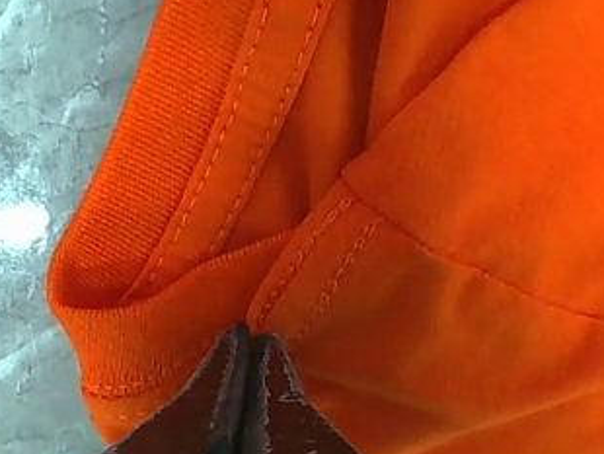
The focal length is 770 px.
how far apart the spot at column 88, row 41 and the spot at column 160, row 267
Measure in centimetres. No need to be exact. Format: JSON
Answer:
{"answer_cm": 4}
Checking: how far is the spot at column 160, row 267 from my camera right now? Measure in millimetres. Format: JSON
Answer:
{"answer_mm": 141}
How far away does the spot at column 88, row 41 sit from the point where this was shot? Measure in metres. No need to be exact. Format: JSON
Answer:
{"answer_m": 0.13}
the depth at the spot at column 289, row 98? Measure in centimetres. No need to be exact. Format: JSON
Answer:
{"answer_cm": 13}
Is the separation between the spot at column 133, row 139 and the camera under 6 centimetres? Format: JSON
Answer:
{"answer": false}
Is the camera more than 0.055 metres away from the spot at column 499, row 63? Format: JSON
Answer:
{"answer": true}
